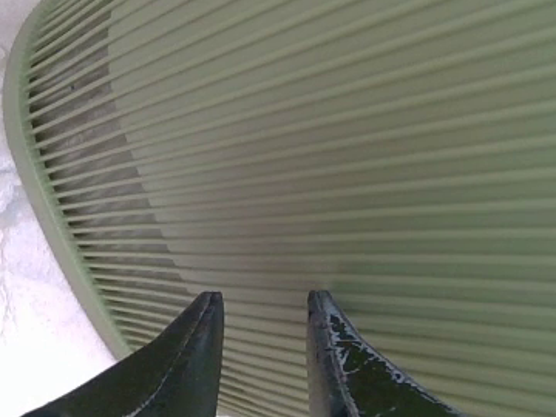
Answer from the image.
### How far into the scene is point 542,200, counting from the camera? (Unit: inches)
approx. 4.0 inches

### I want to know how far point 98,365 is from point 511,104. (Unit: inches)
approx. 9.7 inches

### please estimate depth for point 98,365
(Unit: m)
approx. 0.292 meters

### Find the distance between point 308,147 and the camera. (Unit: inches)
approx. 5.4 inches

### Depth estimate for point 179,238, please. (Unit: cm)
approx. 18.0 centimeters

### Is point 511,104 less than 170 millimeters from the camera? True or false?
true

